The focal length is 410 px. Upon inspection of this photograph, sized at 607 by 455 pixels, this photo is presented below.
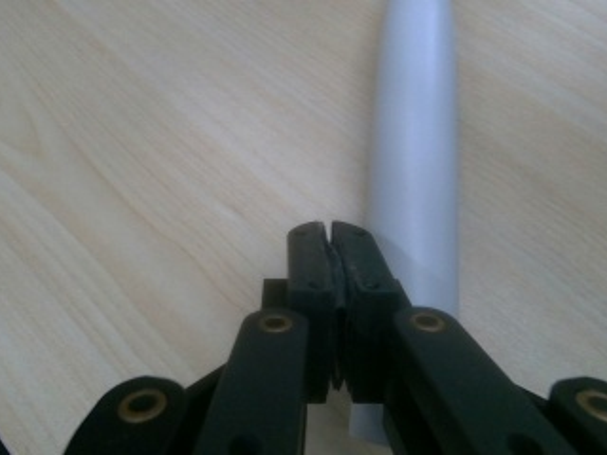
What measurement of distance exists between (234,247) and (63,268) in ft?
0.191

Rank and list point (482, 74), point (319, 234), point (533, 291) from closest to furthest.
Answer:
point (319, 234), point (533, 291), point (482, 74)

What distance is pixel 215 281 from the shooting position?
13.1 cm

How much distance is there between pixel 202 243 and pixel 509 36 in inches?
5.33

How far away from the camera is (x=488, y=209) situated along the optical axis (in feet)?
0.443

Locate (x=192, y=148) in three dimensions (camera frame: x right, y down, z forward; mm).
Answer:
(-40, -28, 146)

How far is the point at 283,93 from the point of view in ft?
0.498

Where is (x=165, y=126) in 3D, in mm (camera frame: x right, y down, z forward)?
(-51, -37, 150)

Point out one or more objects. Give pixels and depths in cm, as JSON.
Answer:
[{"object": "rod", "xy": [416, 143], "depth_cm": 12.8}]

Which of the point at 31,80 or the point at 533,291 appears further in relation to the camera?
the point at 31,80

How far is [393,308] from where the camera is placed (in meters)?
0.077

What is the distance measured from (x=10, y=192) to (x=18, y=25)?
0.078 meters

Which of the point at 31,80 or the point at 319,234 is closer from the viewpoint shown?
the point at 319,234

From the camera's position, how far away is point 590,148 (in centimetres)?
14.0

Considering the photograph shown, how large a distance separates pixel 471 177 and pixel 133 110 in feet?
0.404

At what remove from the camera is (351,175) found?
0.140 metres

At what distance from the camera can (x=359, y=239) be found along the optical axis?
0.096 meters

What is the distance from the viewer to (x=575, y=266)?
12.8cm
